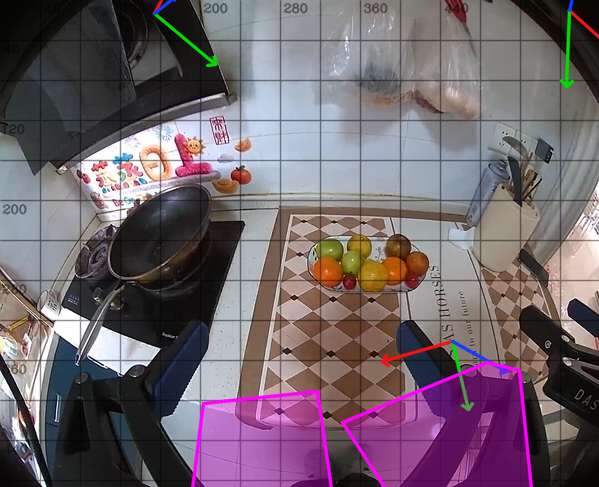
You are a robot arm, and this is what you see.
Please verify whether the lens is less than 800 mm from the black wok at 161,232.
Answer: Yes.
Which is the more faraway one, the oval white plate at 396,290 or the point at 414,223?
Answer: The point at 414,223.
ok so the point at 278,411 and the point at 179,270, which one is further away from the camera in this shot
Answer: The point at 179,270.
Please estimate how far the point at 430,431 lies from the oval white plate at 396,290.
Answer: Around 1020 mm.
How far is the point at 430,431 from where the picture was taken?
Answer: Around 780 mm.
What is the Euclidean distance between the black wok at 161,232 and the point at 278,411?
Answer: Around 549 mm.
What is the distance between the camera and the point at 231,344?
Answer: Around 436 mm.
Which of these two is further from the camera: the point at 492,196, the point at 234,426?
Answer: The point at 234,426.
